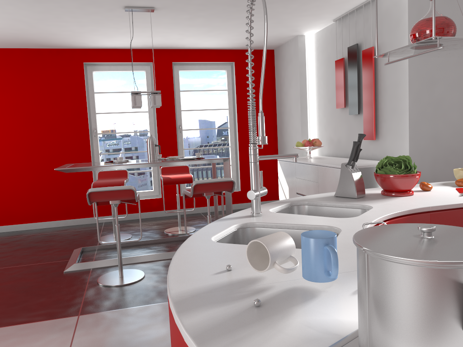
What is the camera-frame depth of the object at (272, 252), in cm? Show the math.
Opposite edges: (246, 252), (295, 252)
Actual span parallel to the image plane ≈ 12.0 cm
Span in the image = 295 − 246 = 49 px
Focal length ≈ 400 px
Depth = focal length × actual span ÷ span in the image = 400 × 12.0 ÷ 49 = 98.0 cm
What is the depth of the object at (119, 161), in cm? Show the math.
Opposite edges: (112, 160), (129, 160)
Actual span parallel to the image plane ≈ 19.3 cm
Span in the image = 129 − 112 = 17 px
Depth = focal length × actual span ÷ span in the image = 400 × 19.3 ÷ 17 = 454.1 cm
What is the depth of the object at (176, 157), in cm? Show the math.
Opposite edges: (166, 157), (184, 157)
Actual span parallel to the image plane ≈ 20.7 cm
Span in the image = 184 − 166 = 18 px
Depth = focal length × actual span ÷ span in the image = 400 × 20.7 ÷ 18 = 460.0 cm
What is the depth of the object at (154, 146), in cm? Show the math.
Opposite edges: (151, 134), (153, 162)
Actual span parallel to the image plane ≈ 29.8 cm
Span in the image = √((153 − 151)² + (162 − 134)²) = 28 px
Depth = focal length × actual span ÷ span in the image = 400 × 29.8 ÷ 28 = 425.7 cm
